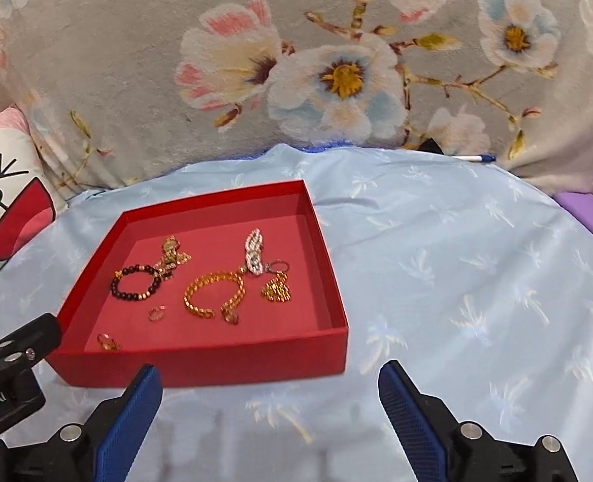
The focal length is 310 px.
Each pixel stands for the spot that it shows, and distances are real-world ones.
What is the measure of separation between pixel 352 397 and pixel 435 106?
469 mm

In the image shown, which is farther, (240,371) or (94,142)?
(94,142)

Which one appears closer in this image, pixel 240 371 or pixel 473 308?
pixel 240 371

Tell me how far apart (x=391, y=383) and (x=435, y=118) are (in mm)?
501

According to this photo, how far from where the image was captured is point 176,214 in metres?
0.383

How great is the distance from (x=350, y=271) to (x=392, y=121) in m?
0.320

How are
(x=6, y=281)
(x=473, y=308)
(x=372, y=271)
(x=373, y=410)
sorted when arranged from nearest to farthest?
(x=373, y=410) → (x=473, y=308) → (x=372, y=271) → (x=6, y=281)

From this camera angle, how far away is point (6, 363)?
6.2 centimetres

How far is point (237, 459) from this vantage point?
15.8 centimetres

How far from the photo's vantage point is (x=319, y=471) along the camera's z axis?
5.91 inches

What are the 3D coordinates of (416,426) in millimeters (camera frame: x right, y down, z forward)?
(37, 53, 77)

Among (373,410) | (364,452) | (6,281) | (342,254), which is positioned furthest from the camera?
(6,281)

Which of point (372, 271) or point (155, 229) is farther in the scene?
point (155, 229)

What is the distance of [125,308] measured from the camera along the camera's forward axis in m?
0.283

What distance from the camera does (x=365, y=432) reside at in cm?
17.0

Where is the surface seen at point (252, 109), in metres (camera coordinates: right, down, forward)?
(-0.068, -0.218, 0.485)

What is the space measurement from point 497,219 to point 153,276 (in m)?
0.437

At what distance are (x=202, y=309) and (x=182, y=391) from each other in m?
0.081

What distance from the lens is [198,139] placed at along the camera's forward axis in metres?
0.520

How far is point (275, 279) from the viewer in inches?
11.79

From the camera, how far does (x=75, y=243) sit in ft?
1.306

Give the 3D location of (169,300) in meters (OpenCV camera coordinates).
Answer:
(-0.125, 0.057, 0.290)

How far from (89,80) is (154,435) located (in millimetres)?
555
